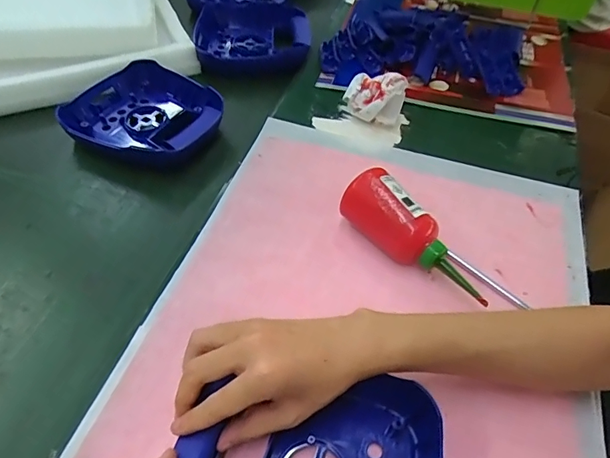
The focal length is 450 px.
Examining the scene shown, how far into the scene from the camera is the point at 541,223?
1.684 ft

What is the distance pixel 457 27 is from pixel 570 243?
391 millimetres

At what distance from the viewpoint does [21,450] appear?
34.7cm

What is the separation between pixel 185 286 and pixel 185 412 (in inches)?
5.76

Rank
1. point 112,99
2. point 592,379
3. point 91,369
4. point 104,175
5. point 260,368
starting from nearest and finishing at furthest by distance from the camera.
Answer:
1. point 260,368
2. point 592,379
3. point 91,369
4. point 104,175
5. point 112,99

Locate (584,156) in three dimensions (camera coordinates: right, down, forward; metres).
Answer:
(0.715, -0.186, 1.144)

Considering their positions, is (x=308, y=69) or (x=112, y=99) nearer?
(x=112, y=99)

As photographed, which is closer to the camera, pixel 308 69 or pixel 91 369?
pixel 91 369

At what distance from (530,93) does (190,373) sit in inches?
24.19

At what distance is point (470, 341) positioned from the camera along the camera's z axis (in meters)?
0.344

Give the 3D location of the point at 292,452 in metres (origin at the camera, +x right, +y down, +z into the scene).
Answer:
(-0.009, 0.169, 0.337)

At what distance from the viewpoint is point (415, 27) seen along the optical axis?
0.688 m

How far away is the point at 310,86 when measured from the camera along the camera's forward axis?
66.1 cm

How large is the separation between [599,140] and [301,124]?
0.891 metres

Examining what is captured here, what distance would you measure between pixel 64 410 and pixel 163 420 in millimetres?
81

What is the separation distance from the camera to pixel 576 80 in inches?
43.86

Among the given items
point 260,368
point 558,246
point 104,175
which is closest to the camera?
point 260,368

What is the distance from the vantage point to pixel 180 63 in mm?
663

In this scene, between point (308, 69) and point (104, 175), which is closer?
point (104, 175)

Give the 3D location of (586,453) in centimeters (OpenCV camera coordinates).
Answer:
(22.8, 18.2, 36.2)

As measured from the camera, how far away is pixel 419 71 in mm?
657

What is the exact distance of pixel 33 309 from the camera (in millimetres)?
428

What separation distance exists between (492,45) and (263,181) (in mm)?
439
